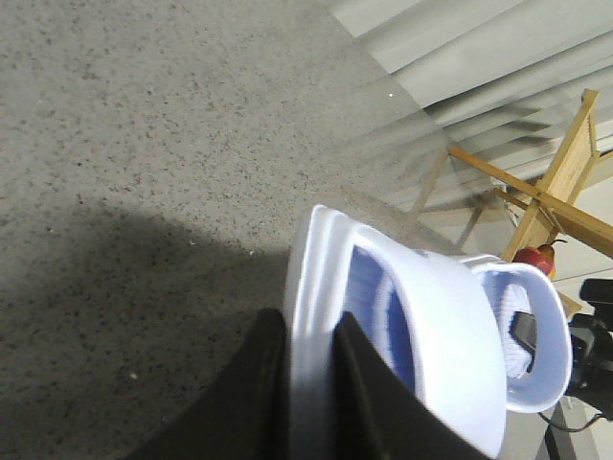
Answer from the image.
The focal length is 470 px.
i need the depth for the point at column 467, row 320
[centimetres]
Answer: 16.4 cm
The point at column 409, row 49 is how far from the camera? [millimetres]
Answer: 682 mm
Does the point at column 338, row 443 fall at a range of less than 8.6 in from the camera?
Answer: yes
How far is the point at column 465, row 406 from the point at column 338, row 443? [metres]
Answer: 0.077 m
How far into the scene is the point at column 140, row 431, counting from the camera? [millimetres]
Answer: 198 mm
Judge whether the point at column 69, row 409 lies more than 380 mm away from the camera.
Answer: no
